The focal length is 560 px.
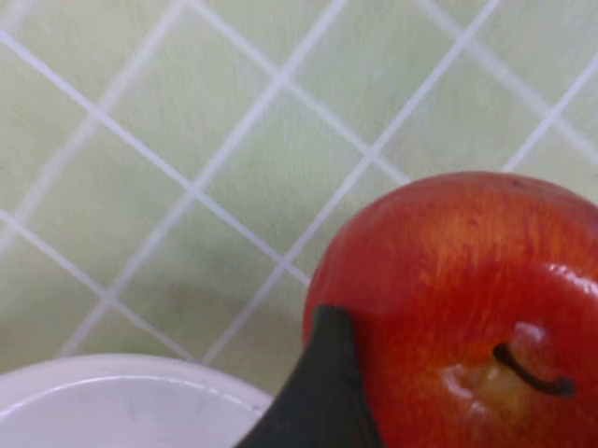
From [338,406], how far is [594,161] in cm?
16.6

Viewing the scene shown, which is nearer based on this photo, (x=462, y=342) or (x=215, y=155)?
(x=462, y=342)

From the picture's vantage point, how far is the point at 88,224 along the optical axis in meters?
0.201

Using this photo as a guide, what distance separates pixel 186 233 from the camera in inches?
7.93

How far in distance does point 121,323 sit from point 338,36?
127 mm

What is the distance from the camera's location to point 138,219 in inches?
7.92

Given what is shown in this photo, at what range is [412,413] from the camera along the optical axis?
11.4 cm

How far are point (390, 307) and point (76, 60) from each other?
146 millimetres

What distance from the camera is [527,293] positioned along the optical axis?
0.111 meters

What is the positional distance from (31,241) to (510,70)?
17.8 centimetres

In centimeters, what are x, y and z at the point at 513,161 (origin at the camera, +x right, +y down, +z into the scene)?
(7.6, -2.4, 19.8)

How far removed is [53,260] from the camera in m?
0.202

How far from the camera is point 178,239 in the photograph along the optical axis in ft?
0.662

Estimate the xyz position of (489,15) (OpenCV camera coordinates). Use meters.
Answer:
(0.066, -0.074, 0.194)

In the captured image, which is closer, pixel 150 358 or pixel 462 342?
pixel 462 342

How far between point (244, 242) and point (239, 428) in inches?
2.61

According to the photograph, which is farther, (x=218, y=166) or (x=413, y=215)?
(x=218, y=166)

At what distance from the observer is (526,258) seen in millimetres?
110

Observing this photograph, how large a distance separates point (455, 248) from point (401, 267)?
0.037 feet

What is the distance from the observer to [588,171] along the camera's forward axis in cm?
19.8

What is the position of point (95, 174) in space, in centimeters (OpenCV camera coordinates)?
(-7.0, -2.0, 20.0)
